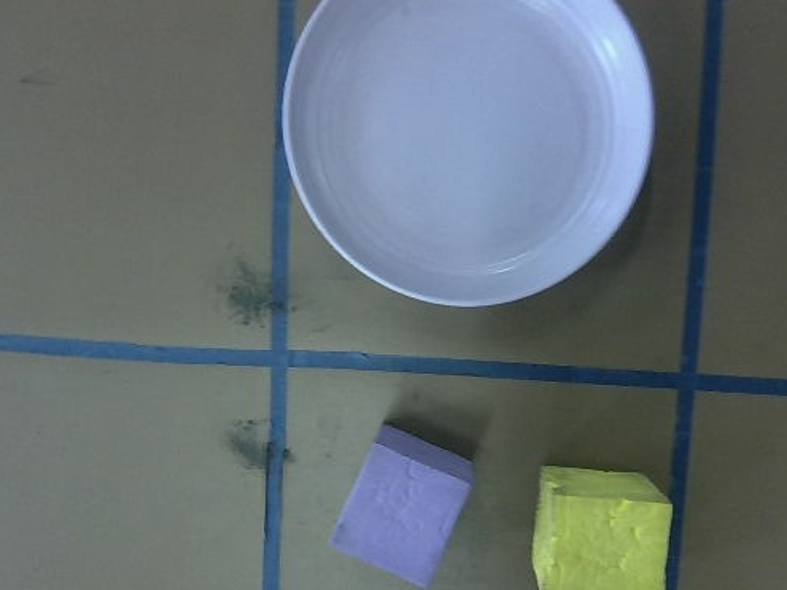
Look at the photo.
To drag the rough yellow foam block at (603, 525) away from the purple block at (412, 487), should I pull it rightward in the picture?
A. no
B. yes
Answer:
B. yes
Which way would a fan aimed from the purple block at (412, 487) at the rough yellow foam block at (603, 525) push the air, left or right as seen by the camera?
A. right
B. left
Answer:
A. right
